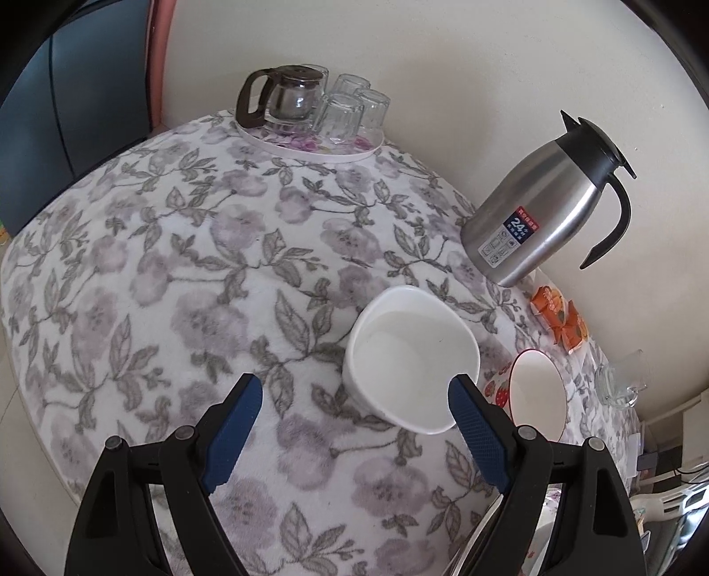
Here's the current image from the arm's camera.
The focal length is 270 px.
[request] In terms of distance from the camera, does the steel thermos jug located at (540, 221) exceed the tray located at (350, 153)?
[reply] no
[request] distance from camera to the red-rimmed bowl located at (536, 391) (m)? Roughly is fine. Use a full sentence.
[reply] From the lens, the red-rimmed bowl located at (536, 391) is about 0.26 meters away.
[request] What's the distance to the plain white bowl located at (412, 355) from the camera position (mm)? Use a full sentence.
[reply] From where the picture was taken, the plain white bowl located at (412, 355) is about 261 millimeters away.
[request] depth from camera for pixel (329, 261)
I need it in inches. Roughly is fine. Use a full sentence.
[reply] Along the camera's viewing axis, pixel (329, 261) is 11 inches out.
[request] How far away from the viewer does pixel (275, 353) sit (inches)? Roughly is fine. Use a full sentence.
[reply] Along the camera's viewing axis, pixel (275, 353) is 9 inches out.
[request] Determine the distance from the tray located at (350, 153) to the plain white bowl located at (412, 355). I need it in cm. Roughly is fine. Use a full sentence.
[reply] The estimated distance from the plain white bowl located at (412, 355) to the tray located at (350, 153) is 32 centimeters.
